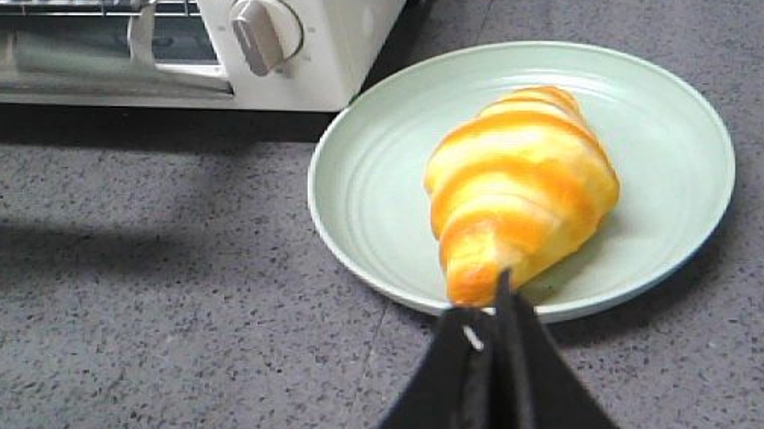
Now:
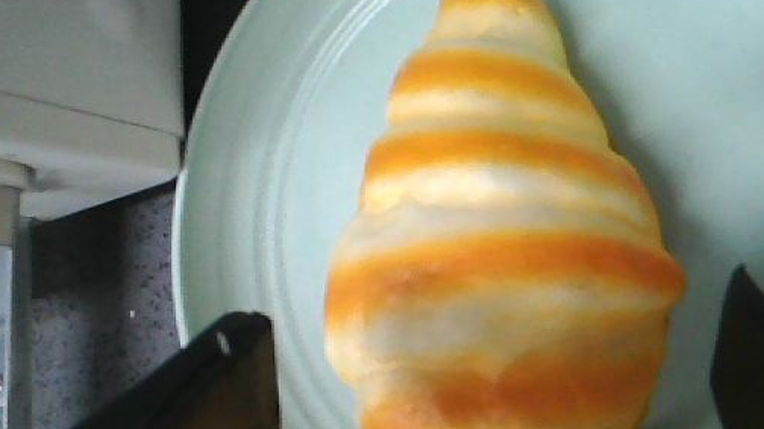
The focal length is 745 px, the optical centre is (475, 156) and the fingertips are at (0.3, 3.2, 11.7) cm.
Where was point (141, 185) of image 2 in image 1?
[328, 106]
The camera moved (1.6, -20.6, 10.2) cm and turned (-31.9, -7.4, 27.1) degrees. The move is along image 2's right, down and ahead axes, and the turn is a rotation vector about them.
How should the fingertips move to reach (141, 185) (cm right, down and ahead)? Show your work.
Match in image 1: (328, 106)
Lens distortion: small
Without the rotation = (328, 106) rotated by (31.9, 7.4, -27.1) degrees = (290, -284)
Disparity in y = -284 − 185 = -469 px
Pixels from centre = -284 − 156 = -440 px
Depth = (focal length × move down − pixels from centre × move ahead) / disparity = (745 × (-20.6) − (-440) × 10.2) / (-469) = (-15347 − (-4488)) / (-469) = -10859 / (-469) = 23.2 cm
Right of the camera = (x − centre x) × depth / focal length = (141 − 475) × 23.2 / 745 = -10.4 cm
Down from the camera = (y − centre y) × depth / focal length = (185 − 156) × 23.2 / 745 = 0.9 cm
From the fingertips = (right, down, depth) − fingertips = (-10.4, 0.9, 23.2) − (0.3, 3.2, 11.7) = (-10.7, -2.3, 11.5) cm
If I closed now, would that point be between the fingertips? no
